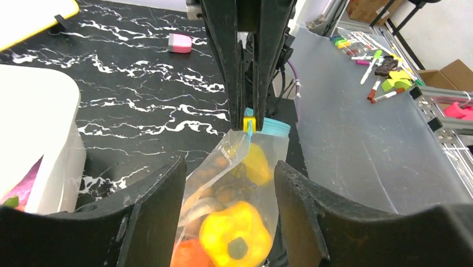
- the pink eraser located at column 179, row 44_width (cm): 5.1
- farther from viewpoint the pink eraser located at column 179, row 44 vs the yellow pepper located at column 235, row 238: pink eraser
